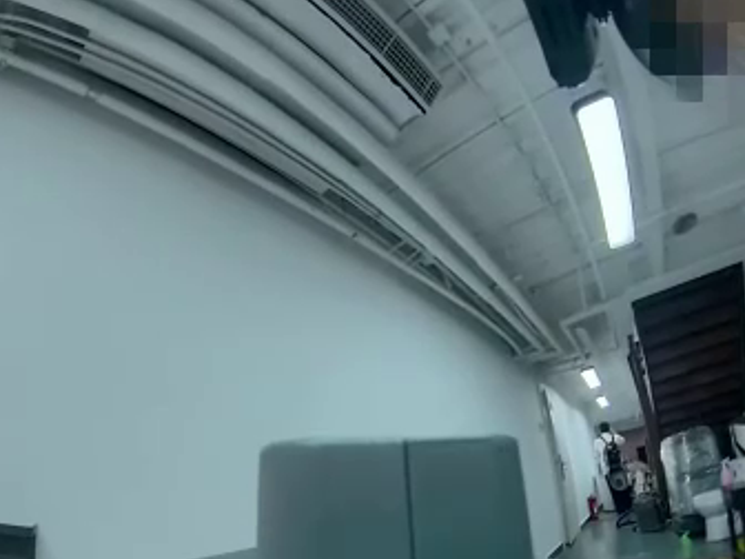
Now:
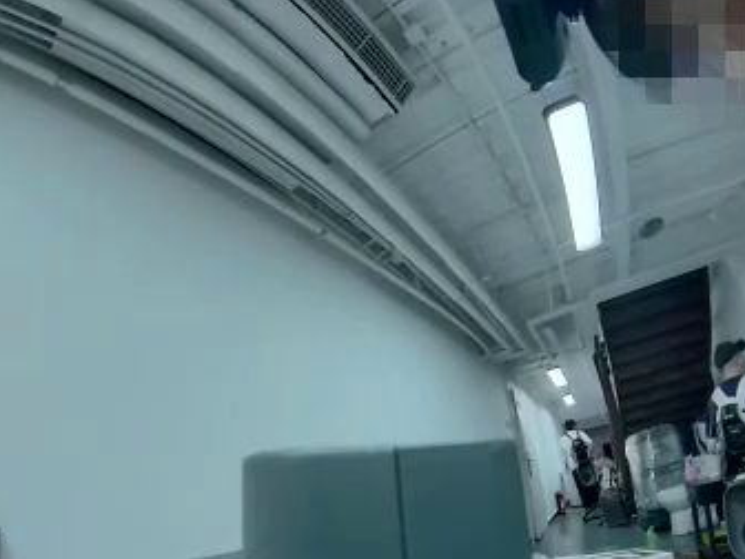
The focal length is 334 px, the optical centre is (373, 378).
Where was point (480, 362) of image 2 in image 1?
[512, 363]
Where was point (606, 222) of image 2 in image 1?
[639, 219]
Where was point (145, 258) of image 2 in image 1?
[180, 263]
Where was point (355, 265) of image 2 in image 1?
[386, 266]
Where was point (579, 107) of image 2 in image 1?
[608, 102]
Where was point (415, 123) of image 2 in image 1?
[443, 123]
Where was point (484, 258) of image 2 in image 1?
[515, 257]
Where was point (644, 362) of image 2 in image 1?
[678, 362]
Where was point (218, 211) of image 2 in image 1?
[250, 216]
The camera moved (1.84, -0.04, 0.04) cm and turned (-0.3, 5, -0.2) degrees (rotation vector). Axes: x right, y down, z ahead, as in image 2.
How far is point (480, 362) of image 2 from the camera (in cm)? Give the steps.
Match in image 1: (512, 363)
Lens distortion: small
With the camera's turn undone = (512, 363) rotated by (0.3, -5, 0.2) degrees = (479, 362)
Parallax in x = 479 − 480 = -1 px, too small to triangulate
Depth ≈ 367.3 cm
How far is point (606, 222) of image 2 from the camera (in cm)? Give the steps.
Match in image 1: (639, 219)
Lens distortion: too large to triangulate
Depth ≈ 201.0 cm
